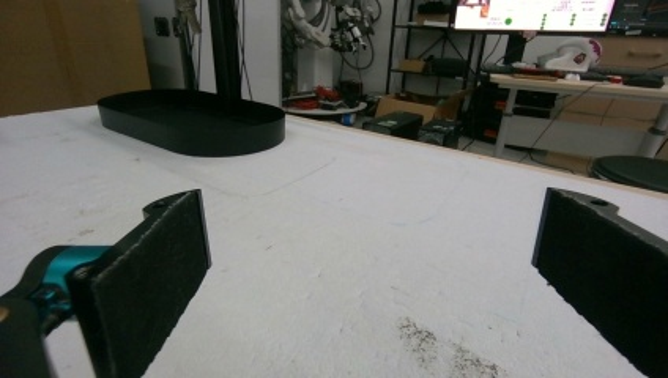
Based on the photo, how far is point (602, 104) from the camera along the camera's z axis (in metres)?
1.61

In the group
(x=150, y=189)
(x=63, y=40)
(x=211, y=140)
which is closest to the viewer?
(x=150, y=189)

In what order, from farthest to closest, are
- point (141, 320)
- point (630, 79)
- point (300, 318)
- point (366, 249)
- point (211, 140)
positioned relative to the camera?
point (630, 79) → point (211, 140) → point (366, 249) → point (300, 318) → point (141, 320)

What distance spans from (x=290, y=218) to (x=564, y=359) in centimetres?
18.3

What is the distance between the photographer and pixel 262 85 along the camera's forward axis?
238.2cm

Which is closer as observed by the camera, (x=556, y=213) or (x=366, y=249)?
(x=556, y=213)

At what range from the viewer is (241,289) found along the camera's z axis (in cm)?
18.9

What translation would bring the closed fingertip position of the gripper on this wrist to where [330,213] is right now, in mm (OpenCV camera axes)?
(-12, 13, 158)

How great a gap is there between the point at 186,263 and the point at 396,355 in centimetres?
11.5

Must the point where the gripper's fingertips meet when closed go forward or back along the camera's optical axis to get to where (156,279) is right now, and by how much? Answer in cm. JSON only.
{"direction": "back", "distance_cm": 4.8}

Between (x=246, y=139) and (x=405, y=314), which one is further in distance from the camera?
(x=246, y=139)

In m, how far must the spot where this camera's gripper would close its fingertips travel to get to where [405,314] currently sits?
0.09

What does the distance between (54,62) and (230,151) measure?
65.13 inches

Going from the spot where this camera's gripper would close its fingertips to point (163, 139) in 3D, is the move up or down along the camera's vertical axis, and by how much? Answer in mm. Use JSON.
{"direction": "up", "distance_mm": 62}

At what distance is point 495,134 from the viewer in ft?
8.16

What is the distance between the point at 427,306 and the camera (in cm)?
18.3

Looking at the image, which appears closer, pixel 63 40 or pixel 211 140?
pixel 211 140

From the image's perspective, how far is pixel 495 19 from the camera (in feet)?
4.75

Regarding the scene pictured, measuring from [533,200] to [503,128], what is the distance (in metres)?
1.48

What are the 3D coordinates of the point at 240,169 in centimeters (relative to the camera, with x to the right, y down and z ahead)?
(-9.4, -1.9, 34.4)

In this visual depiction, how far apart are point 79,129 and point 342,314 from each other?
0.46 metres

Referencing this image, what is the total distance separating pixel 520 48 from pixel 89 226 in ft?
5.79

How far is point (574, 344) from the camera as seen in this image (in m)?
0.16

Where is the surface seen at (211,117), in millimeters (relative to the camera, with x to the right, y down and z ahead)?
(-187, -109, 526)

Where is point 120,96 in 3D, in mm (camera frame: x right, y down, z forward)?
(-327, -141, 523)

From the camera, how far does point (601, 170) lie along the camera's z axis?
943mm

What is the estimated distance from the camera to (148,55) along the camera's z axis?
215.7 cm
